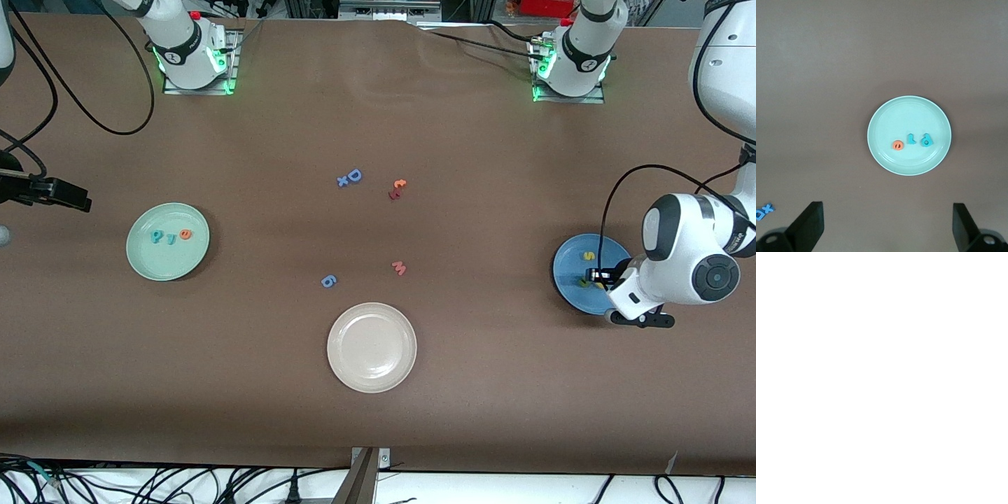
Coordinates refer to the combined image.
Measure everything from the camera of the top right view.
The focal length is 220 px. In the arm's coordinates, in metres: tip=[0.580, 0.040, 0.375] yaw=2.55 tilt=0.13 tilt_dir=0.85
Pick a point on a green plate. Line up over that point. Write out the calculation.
Green plate: at (903, 116)
Where the gripper would land: (901, 114)
Offset right in the picture ≈ 0.006 m
Offset up in the picture ≈ -0.005 m
Picture right, in the arm's axes = (cos(yaw), sin(yaw)) = (cos(2.55), sin(2.55)) = (-0.830, 0.558)
Picture up, in the arm's axes = (-sin(yaw), cos(yaw)) = (-0.558, -0.830)
Move = offset right × picture right + offset up × picture up = 0.006 × (-0.830, 0.558) + (-0.005) × (-0.558, -0.830) = (-0.002, 0.007) m
Target = tip + move = (0.580, 0.040) + (-0.002, 0.007) = (0.578, 0.047) m
Distance to move = √((-0.002)² + 0.007²) = 0.007 m
Lined up before the move (within 0.02 m)? 0.007 < 0.02, so yes
